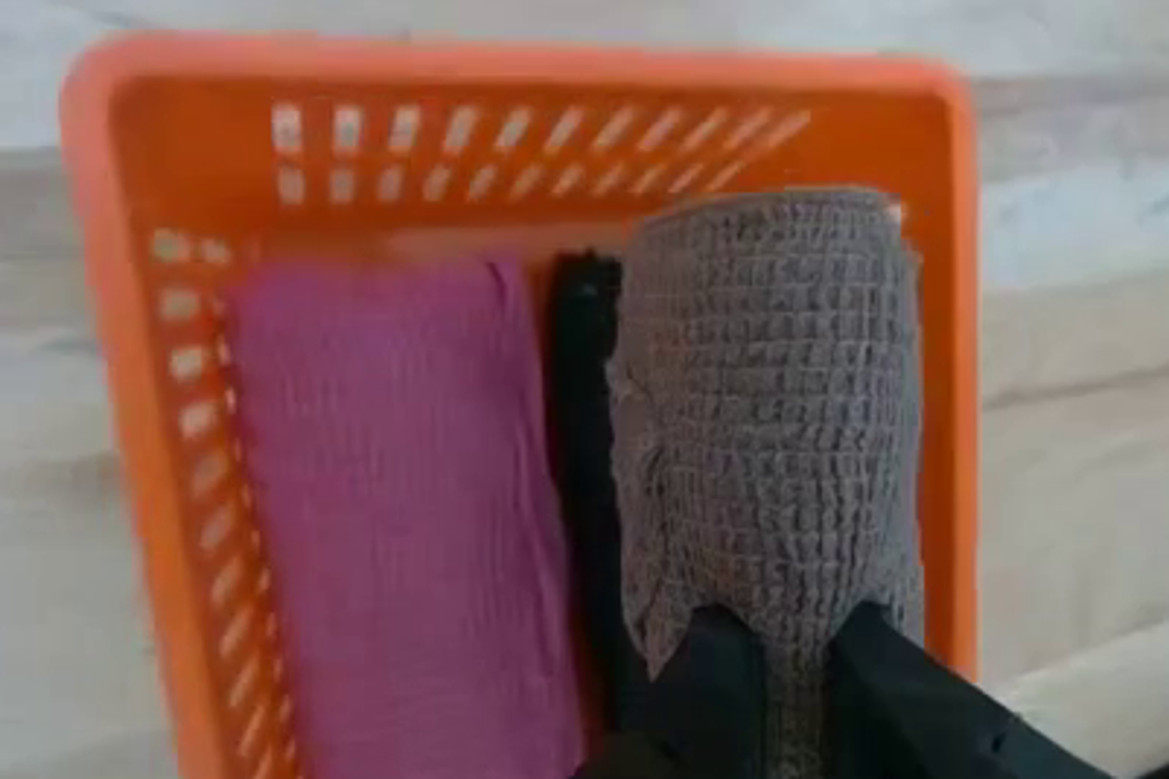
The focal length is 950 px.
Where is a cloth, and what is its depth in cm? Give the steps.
Pixel: (389, 369)
Edge pixels: (273, 568), (562, 529)
Span in the image = √((562 - 273)² + (568 - 529)²) = 292 px
Real span ≈ 4.5 cm
Distance from the camera = focal length · real span / span in the image = 950 · 4.5 / 292 = 14.6 cm
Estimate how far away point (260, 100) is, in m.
0.113
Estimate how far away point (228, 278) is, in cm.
13.8
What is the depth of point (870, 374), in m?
0.106
